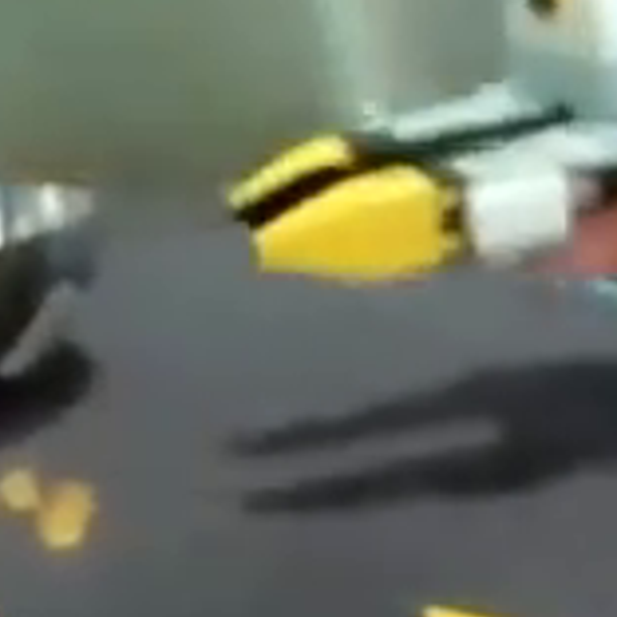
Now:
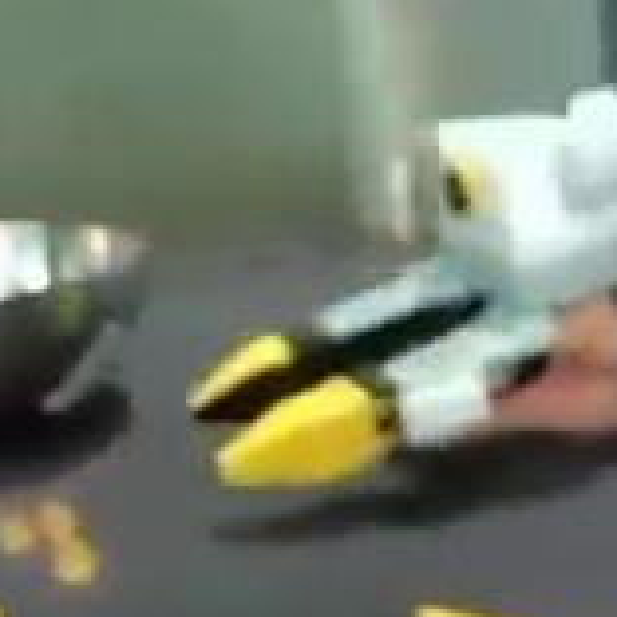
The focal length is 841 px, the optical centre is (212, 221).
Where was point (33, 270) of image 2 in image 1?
out of view
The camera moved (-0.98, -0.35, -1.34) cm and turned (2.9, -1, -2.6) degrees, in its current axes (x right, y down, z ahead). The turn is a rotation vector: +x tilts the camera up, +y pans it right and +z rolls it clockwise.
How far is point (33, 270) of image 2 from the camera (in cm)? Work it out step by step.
Same point in image 1: out of view, so can't triangulate
Estimated depth ≈ 48.6 cm
